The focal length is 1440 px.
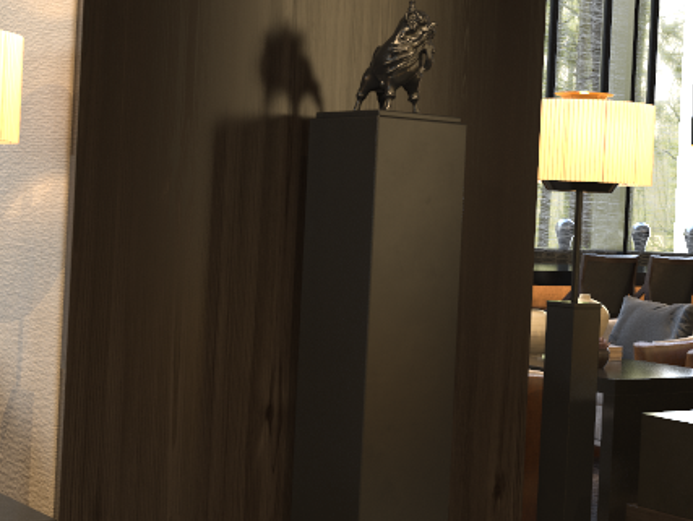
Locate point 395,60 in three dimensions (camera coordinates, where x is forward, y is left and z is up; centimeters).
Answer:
(298, -10, 41)

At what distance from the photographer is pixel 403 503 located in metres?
3.00

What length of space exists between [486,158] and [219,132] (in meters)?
0.75

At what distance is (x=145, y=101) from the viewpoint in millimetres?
2906

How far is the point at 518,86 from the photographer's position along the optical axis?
352 cm

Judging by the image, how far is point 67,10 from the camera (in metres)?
2.92

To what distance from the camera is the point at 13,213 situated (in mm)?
3113

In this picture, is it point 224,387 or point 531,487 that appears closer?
point 224,387

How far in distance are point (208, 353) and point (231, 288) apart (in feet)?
0.48

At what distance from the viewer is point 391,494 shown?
2.98 metres

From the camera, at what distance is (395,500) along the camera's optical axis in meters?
2.98

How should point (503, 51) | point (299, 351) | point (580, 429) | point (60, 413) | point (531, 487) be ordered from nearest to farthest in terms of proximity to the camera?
1. point (60, 413)
2. point (299, 351)
3. point (503, 51)
4. point (580, 429)
5. point (531, 487)

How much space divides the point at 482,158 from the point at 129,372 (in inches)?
41.5

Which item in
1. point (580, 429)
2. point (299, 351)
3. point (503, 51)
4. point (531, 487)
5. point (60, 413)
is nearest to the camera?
point (60, 413)

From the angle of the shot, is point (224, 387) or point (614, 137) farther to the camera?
point (614, 137)

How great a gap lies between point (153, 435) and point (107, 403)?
0.43 ft

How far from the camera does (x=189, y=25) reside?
2958 millimetres

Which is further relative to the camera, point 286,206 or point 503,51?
point 503,51

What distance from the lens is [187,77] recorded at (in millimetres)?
2963

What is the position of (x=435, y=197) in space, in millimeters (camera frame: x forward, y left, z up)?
(3003, -184, 132)

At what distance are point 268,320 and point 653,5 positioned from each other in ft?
24.2

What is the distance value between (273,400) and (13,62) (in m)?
0.93

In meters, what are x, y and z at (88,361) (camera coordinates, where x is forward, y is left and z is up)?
(2.86, 0.52, -0.20)
